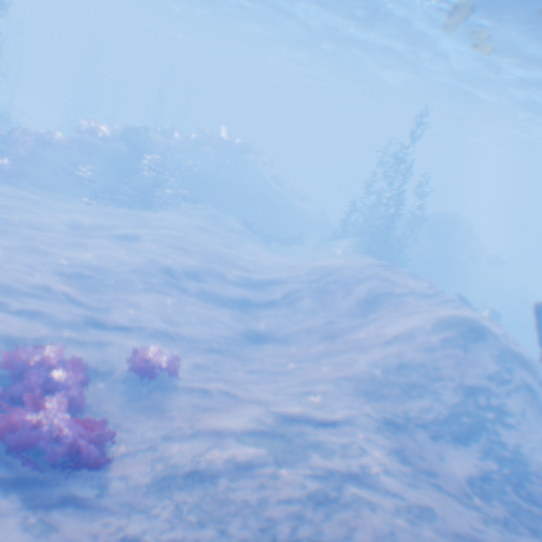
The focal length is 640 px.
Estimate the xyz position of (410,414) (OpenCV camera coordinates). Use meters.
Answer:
(2.28, 2.39, 11.87)

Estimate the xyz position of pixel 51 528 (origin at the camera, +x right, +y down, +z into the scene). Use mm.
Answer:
(-2706, 3080, 7820)

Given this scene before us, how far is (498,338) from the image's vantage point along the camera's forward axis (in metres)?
14.1

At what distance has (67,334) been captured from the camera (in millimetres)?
12992

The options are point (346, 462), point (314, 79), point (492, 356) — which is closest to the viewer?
point (346, 462)

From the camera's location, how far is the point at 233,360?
1415cm

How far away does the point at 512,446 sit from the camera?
37.7ft

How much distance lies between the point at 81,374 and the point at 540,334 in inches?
514

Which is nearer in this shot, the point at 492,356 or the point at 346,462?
the point at 346,462

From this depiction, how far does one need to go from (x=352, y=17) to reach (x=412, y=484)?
29489mm

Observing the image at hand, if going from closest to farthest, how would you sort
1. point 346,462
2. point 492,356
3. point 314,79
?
point 346,462 → point 492,356 → point 314,79

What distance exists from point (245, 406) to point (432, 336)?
4.54m

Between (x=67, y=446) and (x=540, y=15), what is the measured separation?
15.5 meters

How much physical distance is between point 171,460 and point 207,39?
6570cm

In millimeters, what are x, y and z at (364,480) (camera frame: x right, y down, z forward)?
(1189, 2826, 9496)

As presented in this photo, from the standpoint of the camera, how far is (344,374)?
1331 centimetres

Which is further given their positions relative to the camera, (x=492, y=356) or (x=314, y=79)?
(x=314, y=79)

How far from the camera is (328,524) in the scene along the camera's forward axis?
8.34 meters

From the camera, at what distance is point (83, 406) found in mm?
10797

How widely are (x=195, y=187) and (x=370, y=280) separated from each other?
18046 millimetres

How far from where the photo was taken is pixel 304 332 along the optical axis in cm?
1648

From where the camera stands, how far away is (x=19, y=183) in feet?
80.8
